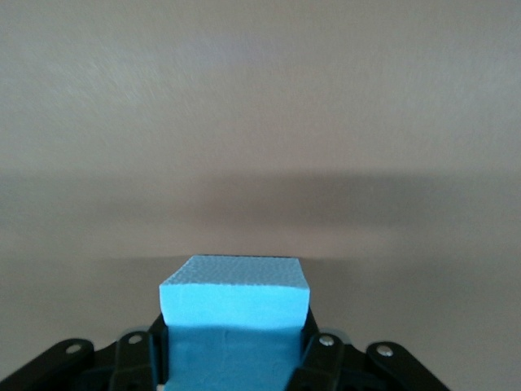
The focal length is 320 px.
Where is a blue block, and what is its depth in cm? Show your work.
Location: (234, 311)
Edges: (165, 323), (304, 323)
Apparent size = 304 - 165 = 139 px
Physical size ≈ 5.7 cm
Distance = focal length × physical size / apparent size = 320 × 5.7 / 139 = 13.1 cm
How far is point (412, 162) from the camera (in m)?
0.171
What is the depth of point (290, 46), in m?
0.159
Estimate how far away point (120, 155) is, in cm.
16.8
